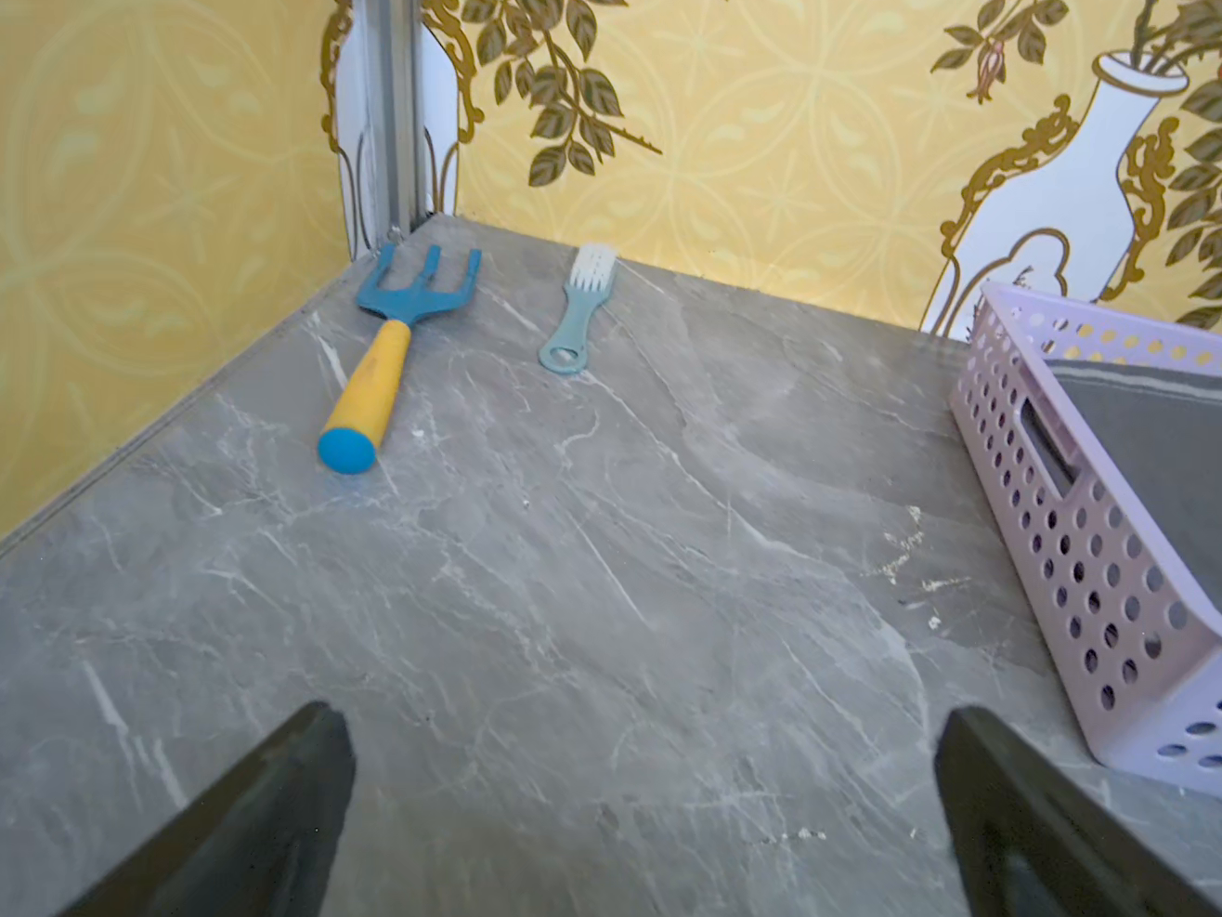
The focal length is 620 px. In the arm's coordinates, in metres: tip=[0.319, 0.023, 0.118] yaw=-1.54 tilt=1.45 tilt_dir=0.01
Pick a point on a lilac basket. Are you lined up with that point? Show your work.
Lilac basket: at (1171, 680)
Where the gripper would land if lowered straight down: below the image
Gap right in the image: about 0.191 m
Gap up in the image: about 0.069 m
Image right, in the arm's axes = (cos(yaw), sin(yaw)) = (cos(-1.54), sin(-1.54)) = (0.031, -1.000)
Image up, in the arm's axes = (-sin(yaw), cos(yaw)) = (1.000, 0.031)
Move = gap right * image right + gap up * image up = 0.191 * (0.031, -1.000) + 0.069 * (1.000, 0.031) = (0.075, -0.189) m
Target = tip + move = (0.319, 0.023) + (0.075, -0.189) = (0.394, -0.166) m
Length of the move = sqrt(0.075^2 + (-0.189)^2) = 0.203 m
Lined up (within 0.02 m)? 0.203 >= 0.02, so no
